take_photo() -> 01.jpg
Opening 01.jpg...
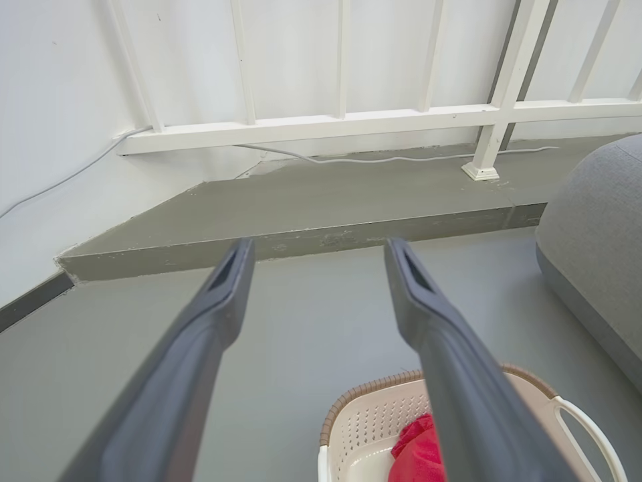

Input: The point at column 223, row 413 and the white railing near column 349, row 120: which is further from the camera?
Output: The white railing near column 349, row 120.
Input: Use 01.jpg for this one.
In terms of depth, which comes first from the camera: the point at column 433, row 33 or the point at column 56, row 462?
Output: The point at column 56, row 462.
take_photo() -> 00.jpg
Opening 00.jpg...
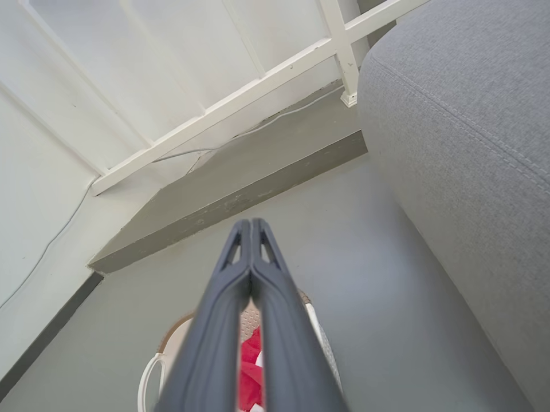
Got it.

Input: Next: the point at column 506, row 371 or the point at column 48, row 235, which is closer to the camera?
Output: The point at column 506, row 371.
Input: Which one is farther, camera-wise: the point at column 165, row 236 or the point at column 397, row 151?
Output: The point at column 165, row 236.
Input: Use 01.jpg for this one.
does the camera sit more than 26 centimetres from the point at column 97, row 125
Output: Yes.
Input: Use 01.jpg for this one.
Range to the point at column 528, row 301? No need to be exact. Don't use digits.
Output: Sixty-five centimetres.
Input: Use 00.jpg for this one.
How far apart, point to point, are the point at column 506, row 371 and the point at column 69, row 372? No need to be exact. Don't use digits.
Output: Ninety-five centimetres.
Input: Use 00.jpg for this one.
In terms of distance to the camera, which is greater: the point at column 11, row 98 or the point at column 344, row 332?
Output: The point at column 11, row 98.
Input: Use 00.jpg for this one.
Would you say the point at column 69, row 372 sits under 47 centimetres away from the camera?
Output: No.
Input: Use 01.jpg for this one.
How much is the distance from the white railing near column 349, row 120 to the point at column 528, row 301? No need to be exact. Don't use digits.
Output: Fifty-one centimetres.
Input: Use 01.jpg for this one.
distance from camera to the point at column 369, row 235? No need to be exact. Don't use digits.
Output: Seventy-three centimetres.
